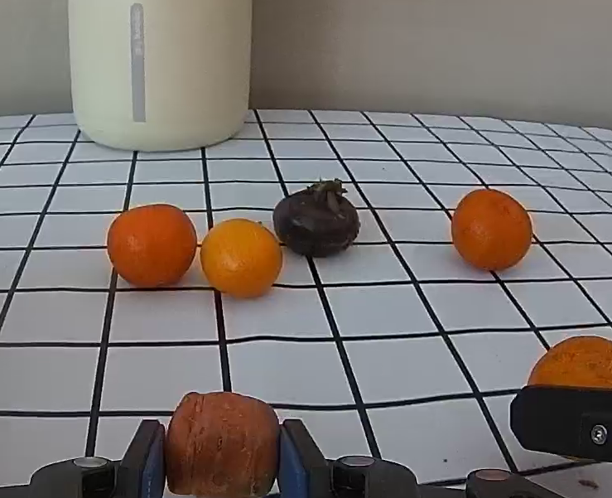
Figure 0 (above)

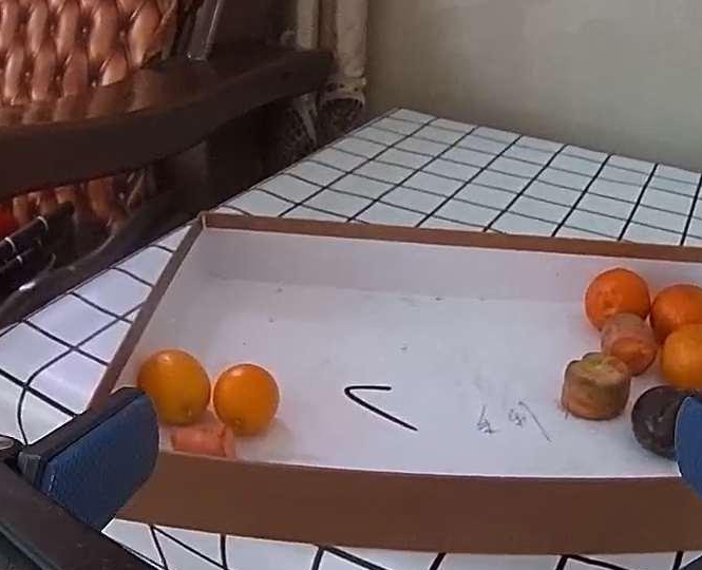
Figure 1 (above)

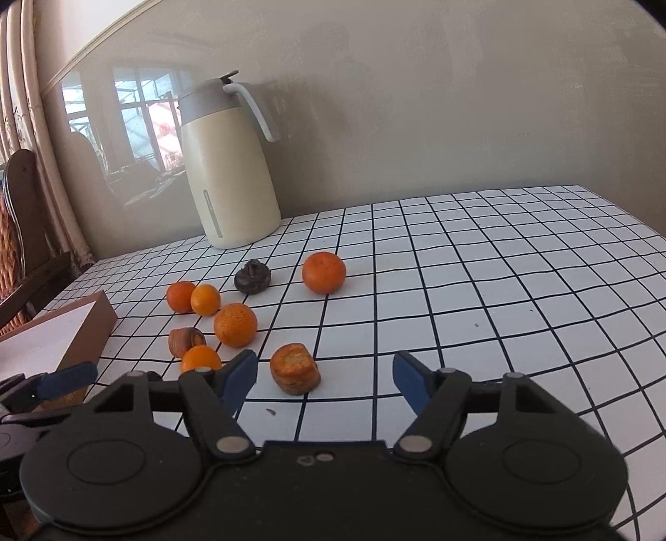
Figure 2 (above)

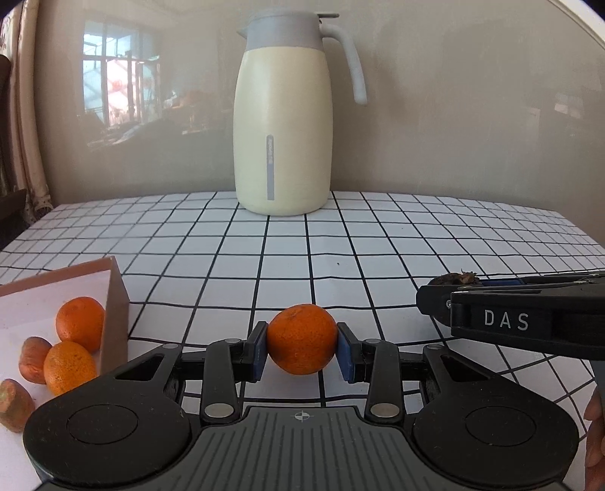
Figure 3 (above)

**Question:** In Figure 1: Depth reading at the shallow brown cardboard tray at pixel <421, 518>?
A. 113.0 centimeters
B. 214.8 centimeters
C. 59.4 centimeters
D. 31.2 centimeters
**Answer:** D.

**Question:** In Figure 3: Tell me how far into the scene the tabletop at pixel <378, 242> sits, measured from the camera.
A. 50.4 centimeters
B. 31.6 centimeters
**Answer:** B.

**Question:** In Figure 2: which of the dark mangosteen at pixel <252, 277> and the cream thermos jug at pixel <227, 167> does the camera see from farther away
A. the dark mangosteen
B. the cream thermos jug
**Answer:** B.

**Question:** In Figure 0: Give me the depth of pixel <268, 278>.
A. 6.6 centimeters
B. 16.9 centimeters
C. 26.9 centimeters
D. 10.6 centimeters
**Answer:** C.

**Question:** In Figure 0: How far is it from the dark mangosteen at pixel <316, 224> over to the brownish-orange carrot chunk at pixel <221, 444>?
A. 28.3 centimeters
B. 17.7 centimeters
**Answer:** B.

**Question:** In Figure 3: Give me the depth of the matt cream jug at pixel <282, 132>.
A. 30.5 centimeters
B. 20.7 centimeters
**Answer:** A.

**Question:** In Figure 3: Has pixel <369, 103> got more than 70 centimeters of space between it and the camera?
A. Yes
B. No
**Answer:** B.

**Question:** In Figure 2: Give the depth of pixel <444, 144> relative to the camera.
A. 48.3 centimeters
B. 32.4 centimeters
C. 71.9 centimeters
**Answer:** A.

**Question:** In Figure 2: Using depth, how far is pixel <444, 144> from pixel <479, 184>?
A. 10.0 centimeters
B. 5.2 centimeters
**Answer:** A.

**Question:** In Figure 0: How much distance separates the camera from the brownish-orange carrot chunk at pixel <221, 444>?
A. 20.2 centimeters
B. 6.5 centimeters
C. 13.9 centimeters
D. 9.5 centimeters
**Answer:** C.

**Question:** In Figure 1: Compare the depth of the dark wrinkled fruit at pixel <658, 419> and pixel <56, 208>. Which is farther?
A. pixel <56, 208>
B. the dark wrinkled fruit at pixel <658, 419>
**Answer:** A.

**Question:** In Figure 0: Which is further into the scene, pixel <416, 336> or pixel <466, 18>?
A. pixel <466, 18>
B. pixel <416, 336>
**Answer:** A.

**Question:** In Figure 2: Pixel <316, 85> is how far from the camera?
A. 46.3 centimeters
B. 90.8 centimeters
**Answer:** A.

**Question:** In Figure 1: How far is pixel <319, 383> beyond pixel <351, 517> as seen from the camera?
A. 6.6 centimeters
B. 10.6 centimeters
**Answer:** B.

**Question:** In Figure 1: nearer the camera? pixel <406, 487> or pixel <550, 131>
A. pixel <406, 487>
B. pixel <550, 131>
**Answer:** A.

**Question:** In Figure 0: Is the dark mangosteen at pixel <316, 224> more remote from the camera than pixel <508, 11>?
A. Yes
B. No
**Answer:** B.

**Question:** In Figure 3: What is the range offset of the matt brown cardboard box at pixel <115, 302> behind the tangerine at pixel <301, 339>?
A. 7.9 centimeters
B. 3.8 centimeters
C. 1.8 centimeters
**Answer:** B.

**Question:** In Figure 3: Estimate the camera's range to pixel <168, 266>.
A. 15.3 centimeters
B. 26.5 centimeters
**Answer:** B.

